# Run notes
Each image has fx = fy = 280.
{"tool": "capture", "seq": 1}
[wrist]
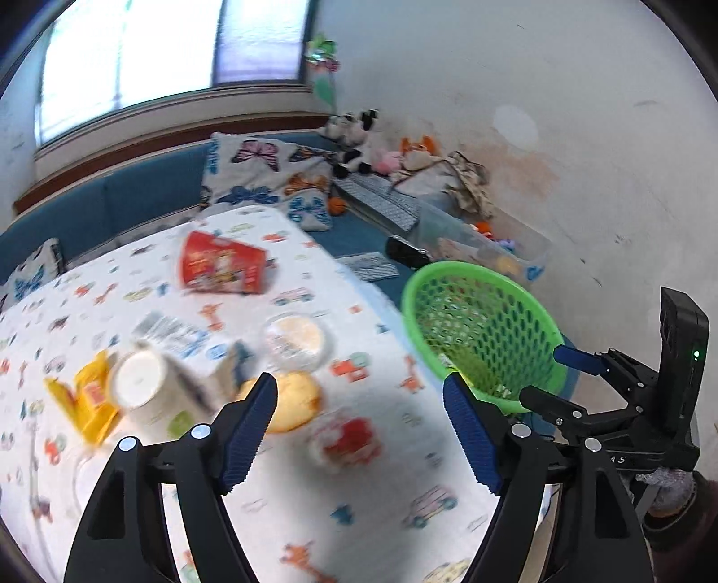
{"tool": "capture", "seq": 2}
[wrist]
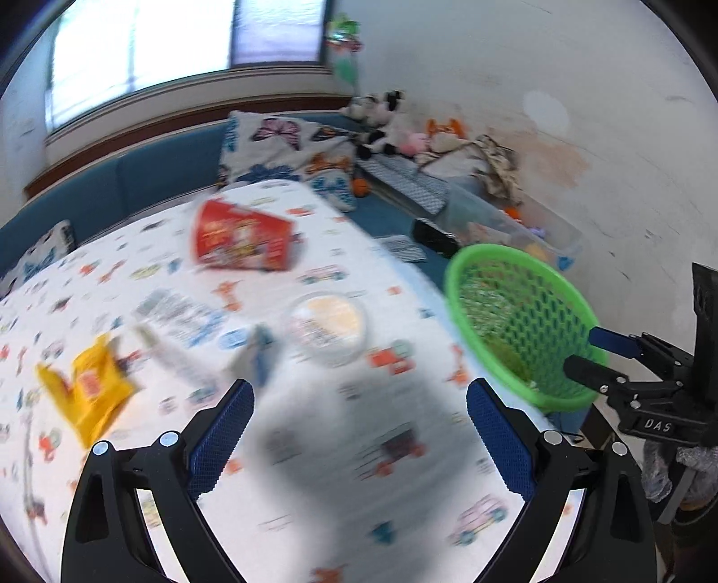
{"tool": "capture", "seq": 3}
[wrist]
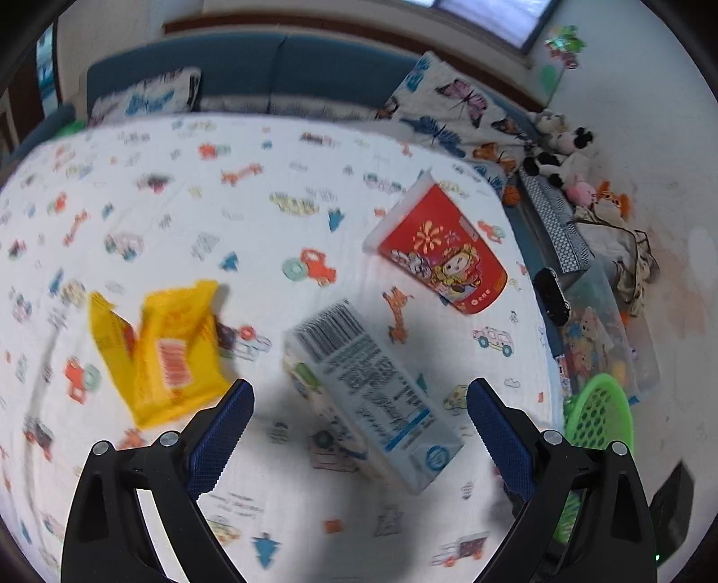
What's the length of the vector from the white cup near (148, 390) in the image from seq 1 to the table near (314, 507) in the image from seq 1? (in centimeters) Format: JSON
{"answer_cm": 15}
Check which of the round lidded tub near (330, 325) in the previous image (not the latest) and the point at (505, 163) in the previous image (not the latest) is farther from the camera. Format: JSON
{"answer": "point at (505, 163) in the previous image (not the latest)"}
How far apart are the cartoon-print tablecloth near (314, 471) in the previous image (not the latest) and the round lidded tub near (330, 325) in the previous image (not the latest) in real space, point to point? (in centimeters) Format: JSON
{"answer_cm": 11}
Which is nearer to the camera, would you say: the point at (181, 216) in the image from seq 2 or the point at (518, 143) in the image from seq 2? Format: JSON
{"answer": "point at (181, 216) in the image from seq 2"}
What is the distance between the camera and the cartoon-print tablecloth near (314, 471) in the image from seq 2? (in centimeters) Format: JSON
{"answer_cm": 17}
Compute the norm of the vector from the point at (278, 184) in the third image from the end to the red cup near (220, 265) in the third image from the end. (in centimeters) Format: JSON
{"answer_cm": 91}
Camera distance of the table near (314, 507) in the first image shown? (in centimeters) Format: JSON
{"answer_cm": 17}
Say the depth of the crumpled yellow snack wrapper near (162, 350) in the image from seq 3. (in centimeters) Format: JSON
{"answer_cm": 14}
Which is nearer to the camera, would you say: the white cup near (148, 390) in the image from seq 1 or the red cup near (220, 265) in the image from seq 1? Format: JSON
{"answer": "white cup"}
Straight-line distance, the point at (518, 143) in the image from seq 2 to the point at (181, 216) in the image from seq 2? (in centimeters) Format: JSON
{"answer_cm": 105}
